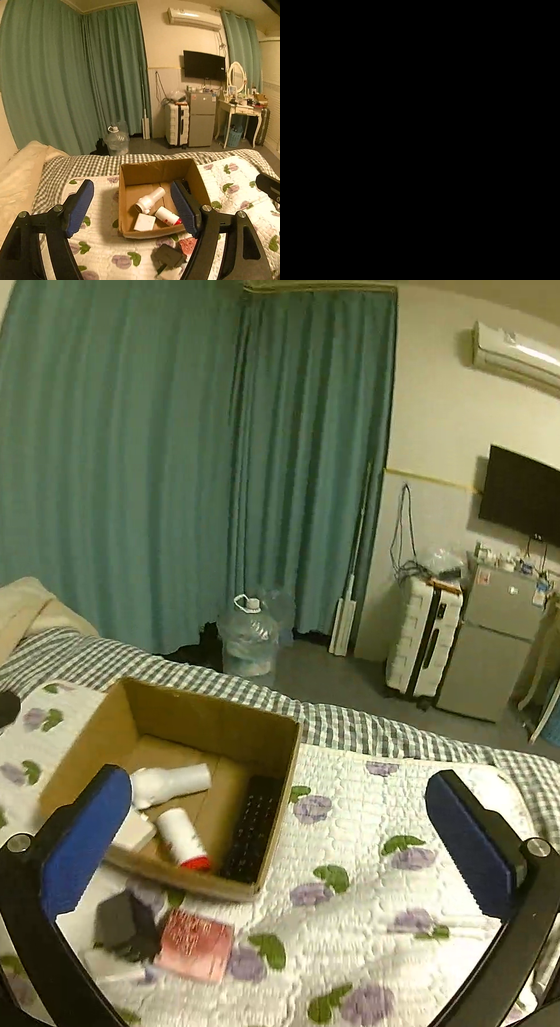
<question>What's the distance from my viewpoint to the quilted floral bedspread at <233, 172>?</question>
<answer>Roughly 16.4 inches.</answer>
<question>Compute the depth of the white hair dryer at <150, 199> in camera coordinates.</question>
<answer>Roughly 13.4 inches.</answer>
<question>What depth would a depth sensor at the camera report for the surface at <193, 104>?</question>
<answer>Roughly 63.6 inches.</answer>
